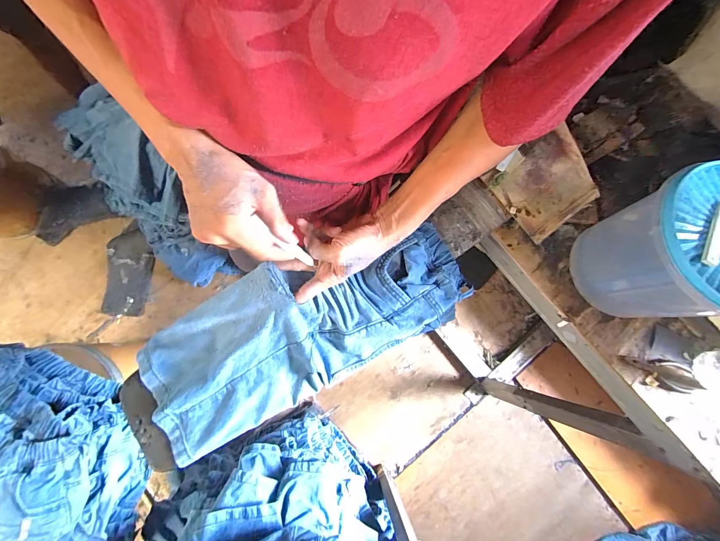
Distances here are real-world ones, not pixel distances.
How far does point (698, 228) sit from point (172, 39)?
56.7cm

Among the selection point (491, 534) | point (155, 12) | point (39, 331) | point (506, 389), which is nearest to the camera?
point (155, 12)

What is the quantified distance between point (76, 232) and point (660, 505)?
8.793 ft

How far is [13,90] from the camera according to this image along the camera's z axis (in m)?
1.533

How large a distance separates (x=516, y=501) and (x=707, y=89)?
4.649ft

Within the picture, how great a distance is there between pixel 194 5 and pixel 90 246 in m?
1.610

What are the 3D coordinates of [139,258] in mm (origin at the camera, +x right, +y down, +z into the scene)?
(-959, -52, 1377)

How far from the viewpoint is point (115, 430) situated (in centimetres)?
67.4

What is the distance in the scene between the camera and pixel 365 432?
125.2 cm

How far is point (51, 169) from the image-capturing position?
1497 millimetres

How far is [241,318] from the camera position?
1.375 feet

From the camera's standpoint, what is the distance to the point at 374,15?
17.8 cm

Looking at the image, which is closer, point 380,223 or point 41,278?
point 380,223

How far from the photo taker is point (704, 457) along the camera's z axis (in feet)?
1.699

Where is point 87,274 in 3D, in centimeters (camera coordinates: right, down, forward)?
(-119.5, 1.9, 139.1)

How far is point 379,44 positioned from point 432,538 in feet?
5.124

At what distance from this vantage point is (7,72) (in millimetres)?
1542

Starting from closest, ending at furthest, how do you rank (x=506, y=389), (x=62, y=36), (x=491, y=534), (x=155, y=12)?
(x=155, y=12), (x=62, y=36), (x=506, y=389), (x=491, y=534)

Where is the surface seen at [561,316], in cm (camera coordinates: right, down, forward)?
(35.2, 8.1, 55.3)

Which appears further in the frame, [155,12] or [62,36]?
[62,36]

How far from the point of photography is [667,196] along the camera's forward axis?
0.383 metres

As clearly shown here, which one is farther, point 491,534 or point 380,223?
point 491,534

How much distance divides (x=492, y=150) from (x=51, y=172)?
78.25 inches
